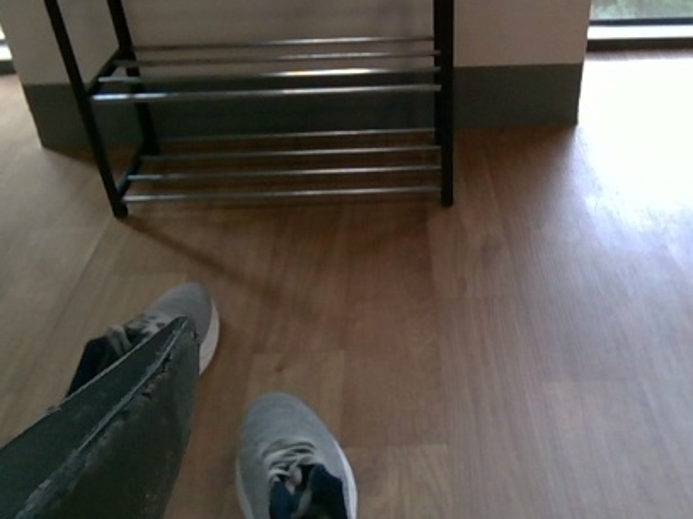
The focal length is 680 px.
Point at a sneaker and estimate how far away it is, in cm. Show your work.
Pixel: (295, 479)
Edges: (241, 505), (355, 486)
Size in pixels = sqrt((355 - 241)^2 + (505 - 486)^2) = 116 px
Real size: about 9.9 cm
Distance = focal length * real size / size in pixels = 680 * 9.9 / 116 = 58.0 cm
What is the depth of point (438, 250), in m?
0.94
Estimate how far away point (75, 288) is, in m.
0.88
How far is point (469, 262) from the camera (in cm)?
91.6
